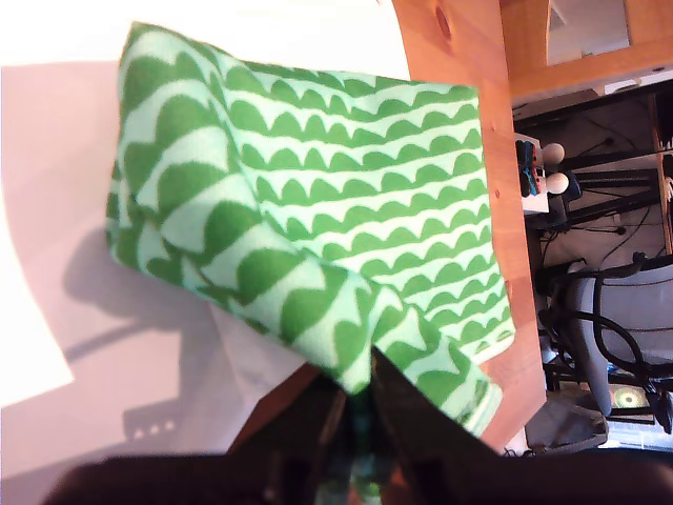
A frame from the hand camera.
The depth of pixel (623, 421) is 271.9 cm.
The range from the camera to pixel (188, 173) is 11.6 cm.
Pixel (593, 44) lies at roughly 57.8 cm from the camera.
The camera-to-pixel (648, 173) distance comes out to 282.0 cm.
